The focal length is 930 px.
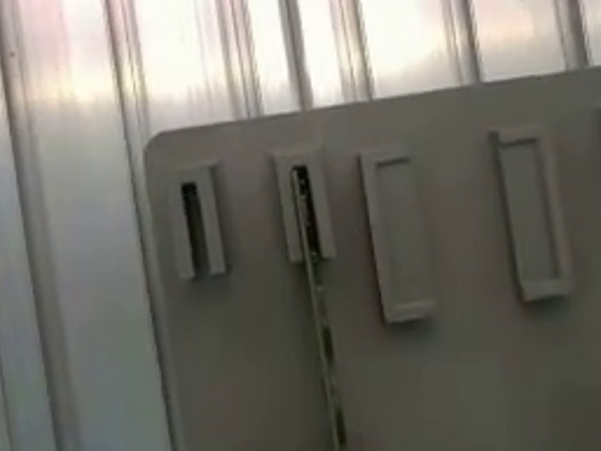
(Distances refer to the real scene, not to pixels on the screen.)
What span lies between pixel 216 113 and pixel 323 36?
47mm

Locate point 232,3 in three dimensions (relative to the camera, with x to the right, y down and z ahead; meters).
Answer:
(-0.024, -0.079, 0.326)

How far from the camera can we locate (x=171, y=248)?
0.32 m

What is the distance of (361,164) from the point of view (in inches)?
12.26

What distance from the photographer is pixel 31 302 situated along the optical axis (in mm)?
327

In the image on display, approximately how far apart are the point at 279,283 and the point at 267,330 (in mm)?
16

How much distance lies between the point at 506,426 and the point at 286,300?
3.44 inches

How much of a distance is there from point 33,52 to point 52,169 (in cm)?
4.2

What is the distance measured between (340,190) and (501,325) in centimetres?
7.3

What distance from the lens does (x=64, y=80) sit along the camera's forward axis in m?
0.32

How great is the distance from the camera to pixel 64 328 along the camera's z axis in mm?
327

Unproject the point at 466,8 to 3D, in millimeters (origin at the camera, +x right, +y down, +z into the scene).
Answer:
(60, -78, 328)

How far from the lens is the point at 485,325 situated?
1.055 feet

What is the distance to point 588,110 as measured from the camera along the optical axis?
32.0 cm

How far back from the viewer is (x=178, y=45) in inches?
12.77

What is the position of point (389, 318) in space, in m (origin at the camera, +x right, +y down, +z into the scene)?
(0.029, 0.031, 0.310)

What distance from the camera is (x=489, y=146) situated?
31.8 centimetres

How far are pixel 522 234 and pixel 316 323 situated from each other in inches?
2.97
